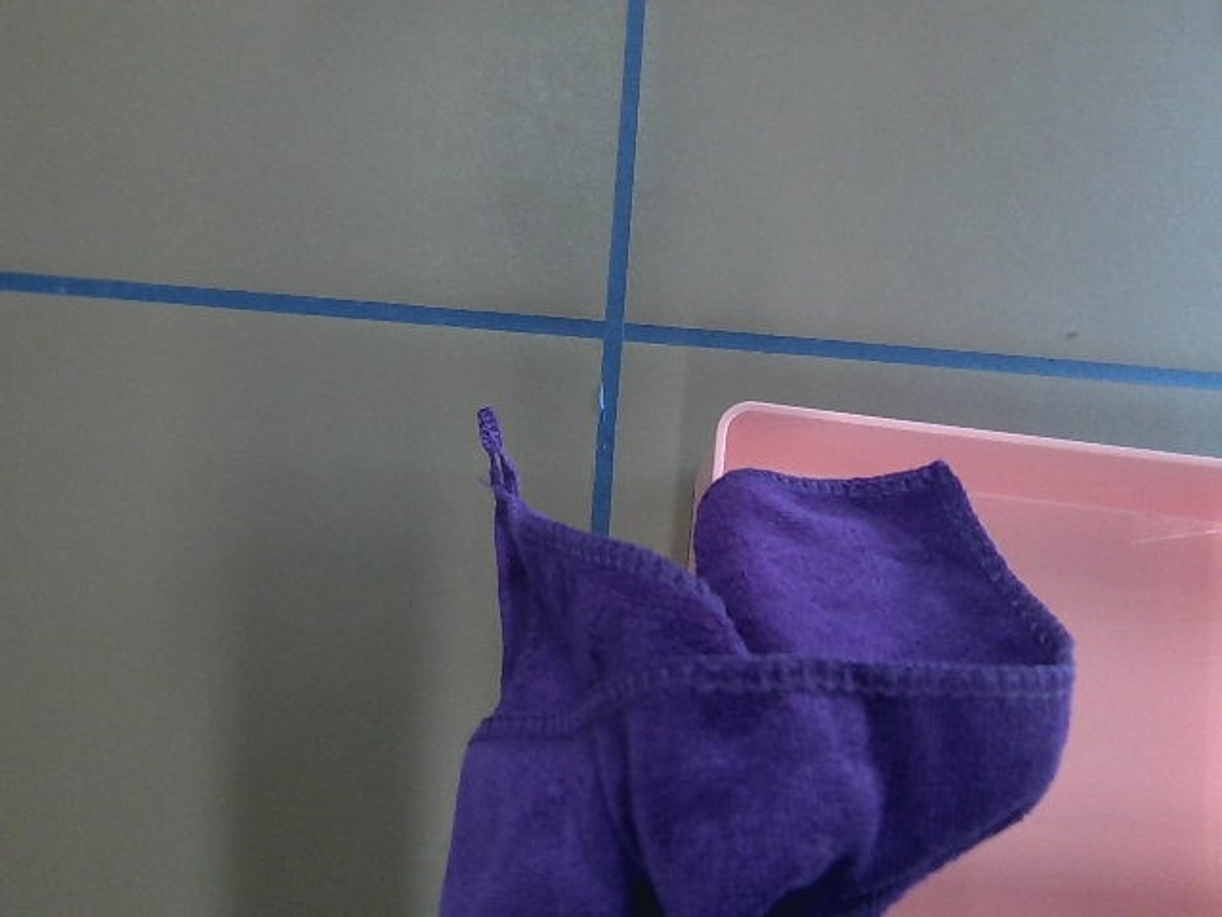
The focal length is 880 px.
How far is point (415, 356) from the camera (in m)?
0.470
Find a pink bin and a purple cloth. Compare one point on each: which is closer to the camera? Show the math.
Pink bin: at (1110, 530), depth ≈ 48.0 cm
Purple cloth: at (783, 730), depth ≈ 16.3 cm
Compare the depths: 16.3 < 48.0
Closer: purple cloth
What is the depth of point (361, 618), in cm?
44.6
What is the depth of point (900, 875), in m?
0.164
